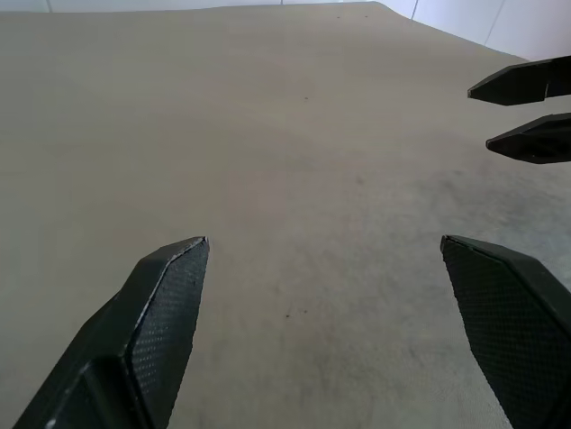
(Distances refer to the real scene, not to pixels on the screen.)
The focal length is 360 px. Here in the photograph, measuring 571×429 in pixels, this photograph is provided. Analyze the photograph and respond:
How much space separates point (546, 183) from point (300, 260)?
0.703 ft

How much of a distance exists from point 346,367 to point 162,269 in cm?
10.3

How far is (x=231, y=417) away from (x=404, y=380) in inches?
2.79

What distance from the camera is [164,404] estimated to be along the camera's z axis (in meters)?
0.069

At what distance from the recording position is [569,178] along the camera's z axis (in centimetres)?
27.8

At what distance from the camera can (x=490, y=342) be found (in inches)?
3.12

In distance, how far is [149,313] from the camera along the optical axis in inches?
2.56

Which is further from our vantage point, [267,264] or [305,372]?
[267,264]

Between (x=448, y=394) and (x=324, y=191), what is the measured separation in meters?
0.136

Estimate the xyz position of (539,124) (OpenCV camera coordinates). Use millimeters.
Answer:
(139, -49, 193)

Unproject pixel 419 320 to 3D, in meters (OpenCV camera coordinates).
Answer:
(0.063, 0.050, 0.167)

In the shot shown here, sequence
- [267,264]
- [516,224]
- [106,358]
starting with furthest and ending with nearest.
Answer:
[516,224] > [267,264] > [106,358]

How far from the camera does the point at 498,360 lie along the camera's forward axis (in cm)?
7.6

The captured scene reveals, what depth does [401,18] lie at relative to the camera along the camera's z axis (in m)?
0.678

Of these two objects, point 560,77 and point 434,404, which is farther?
point 560,77

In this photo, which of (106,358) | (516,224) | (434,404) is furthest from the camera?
(516,224)

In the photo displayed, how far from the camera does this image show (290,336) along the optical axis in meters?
0.155

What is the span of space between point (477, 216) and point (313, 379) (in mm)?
161

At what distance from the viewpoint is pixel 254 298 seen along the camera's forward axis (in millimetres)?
168

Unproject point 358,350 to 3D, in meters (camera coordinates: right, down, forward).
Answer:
(0.032, 0.059, 0.153)

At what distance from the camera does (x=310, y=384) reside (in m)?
0.140

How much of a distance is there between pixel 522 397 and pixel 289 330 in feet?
0.333

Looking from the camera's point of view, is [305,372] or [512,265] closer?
[512,265]
